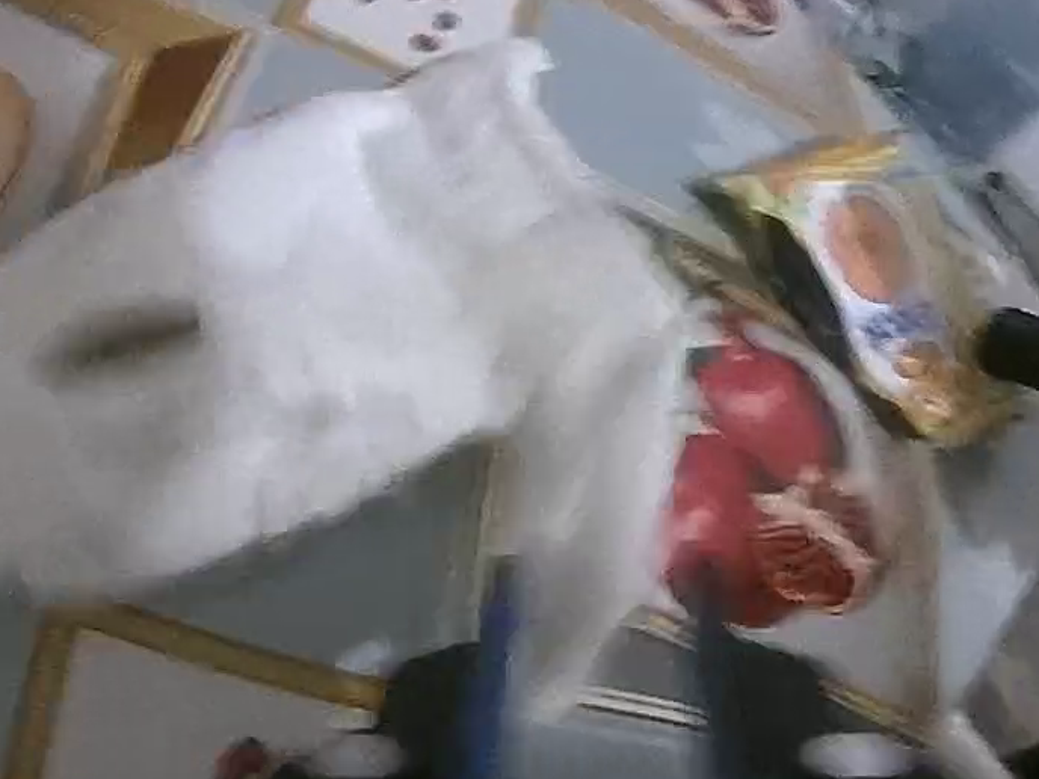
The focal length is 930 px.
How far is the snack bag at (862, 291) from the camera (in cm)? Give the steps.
Physical size ≈ 9.8 cm
Edges: (789, 152), (944, 444)
Apparent size = √((944 − 789)² + (444 − 152)²) = 331 px
Depth = focal length × physical size ÷ apparent size = 930 × 9.8 ÷ 331 = 27.5 cm
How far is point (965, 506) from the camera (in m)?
0.256
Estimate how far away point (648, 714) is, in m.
0.169
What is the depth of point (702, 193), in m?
0.262
